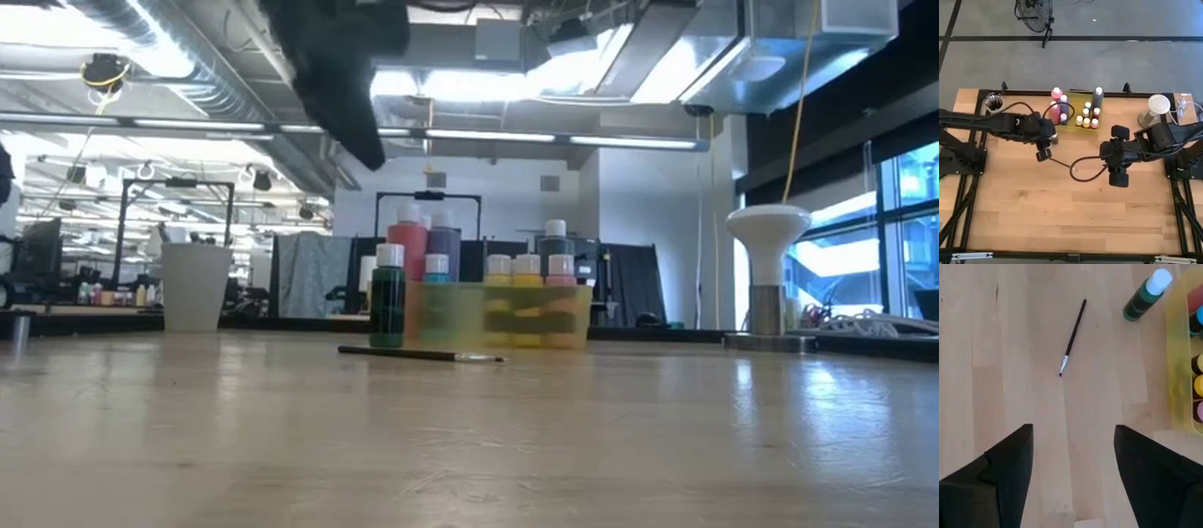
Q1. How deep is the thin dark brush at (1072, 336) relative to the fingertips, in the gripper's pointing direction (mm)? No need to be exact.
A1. 305

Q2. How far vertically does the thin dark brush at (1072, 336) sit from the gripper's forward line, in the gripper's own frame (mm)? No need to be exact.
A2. up 7

